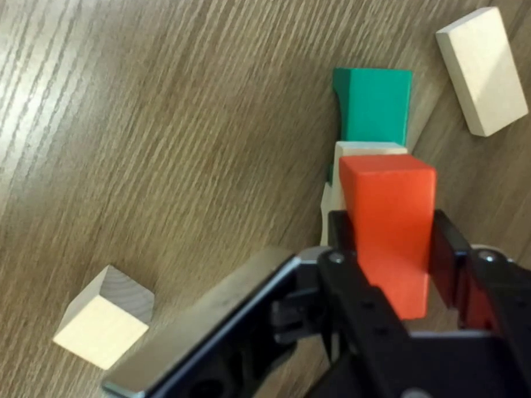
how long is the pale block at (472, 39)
0.061 metres.

